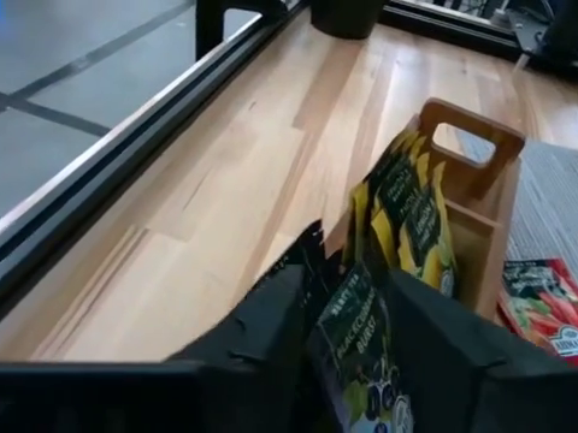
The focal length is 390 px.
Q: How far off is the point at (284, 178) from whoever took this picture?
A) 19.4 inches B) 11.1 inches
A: B)
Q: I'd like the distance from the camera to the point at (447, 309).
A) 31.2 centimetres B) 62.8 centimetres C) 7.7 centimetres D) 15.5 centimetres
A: C)
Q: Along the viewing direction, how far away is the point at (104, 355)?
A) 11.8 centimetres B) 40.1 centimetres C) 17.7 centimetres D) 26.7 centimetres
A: C)
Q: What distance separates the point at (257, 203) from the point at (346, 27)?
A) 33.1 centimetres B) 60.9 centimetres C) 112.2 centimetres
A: A)
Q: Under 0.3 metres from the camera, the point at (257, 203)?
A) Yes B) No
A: A)
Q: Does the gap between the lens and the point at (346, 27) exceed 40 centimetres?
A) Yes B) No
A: A)
